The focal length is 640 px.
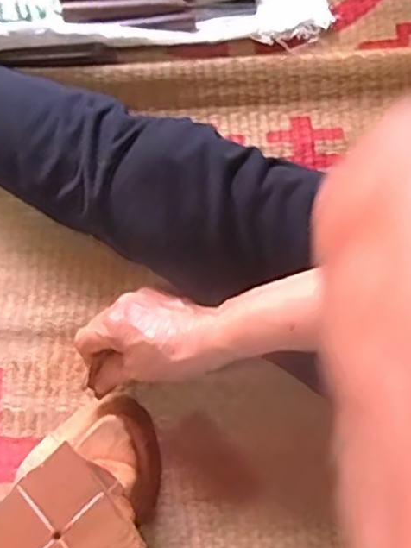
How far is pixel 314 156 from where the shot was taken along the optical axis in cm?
58.4

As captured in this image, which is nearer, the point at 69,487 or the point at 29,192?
the point at 69,487

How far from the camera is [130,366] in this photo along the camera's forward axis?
0.49 m

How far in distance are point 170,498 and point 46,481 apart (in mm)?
184

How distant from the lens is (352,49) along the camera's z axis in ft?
1.97

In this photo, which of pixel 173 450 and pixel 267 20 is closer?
pixel 173 450

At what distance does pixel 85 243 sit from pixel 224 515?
0.26 meters

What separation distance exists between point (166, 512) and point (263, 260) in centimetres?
22.9

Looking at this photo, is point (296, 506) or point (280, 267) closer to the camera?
point (280, 267)

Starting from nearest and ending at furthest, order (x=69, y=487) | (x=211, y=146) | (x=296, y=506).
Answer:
1. (x=69, y=487)
2. (x=211, y=146)
3. (x=296, y=506)

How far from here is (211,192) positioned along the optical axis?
45.9 centimetres

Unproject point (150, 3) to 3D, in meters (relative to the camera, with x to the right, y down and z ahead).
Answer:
(-0.053, -0.262, 0.597)

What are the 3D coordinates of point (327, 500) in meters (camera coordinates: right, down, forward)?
(0.099, 0.182, 0.531)

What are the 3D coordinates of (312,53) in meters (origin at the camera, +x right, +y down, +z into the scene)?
(0.102, -0.210, 0.593)

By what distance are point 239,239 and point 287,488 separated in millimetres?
217

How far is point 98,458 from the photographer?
0.48 metres

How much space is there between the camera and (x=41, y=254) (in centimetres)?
57.9

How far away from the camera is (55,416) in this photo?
0.55 metres

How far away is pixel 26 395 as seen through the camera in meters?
0.55

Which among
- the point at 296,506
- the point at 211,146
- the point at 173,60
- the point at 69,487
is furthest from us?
the point at 173,60

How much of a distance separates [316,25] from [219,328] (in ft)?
1.09

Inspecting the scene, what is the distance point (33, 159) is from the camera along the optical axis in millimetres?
507

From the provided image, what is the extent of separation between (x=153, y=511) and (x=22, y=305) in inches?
8.18
